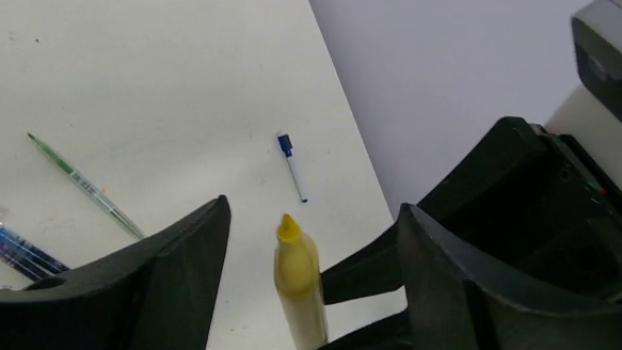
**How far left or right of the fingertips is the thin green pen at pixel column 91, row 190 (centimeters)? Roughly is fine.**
22 cm to the left

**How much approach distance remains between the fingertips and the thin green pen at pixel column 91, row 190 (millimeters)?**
138 mm

